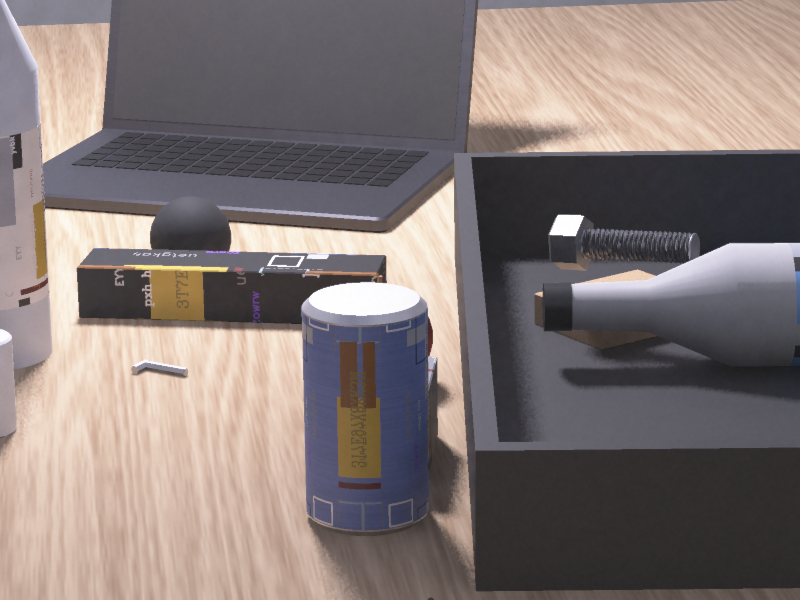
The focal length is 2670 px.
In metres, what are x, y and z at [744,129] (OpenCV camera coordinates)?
(0.292, -0.144, 2.260)

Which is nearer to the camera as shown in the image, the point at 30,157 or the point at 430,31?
the point at 30,157

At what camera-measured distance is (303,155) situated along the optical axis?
2.143 meters

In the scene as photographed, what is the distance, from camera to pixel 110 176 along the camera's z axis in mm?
2086

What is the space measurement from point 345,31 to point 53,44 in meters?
0.542

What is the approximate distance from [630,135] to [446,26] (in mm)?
199

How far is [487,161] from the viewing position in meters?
1.876

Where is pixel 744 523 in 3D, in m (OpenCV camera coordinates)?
(0.171, 0.111, 1.325)

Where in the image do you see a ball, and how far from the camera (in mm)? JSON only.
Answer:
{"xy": [190, 226], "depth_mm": 1829}

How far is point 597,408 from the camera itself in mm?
1585

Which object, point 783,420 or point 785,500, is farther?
point 783,420

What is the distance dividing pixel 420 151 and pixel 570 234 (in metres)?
0.480

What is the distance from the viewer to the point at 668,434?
60.67 inches

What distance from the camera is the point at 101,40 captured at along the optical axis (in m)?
2.646

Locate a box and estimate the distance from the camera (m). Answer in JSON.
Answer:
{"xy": [213, 283], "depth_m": 1.757}

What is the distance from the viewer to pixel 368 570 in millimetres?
1363

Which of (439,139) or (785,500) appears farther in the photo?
(439,139)

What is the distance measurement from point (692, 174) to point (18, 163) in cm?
50.0

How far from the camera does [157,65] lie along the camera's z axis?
222.5cm
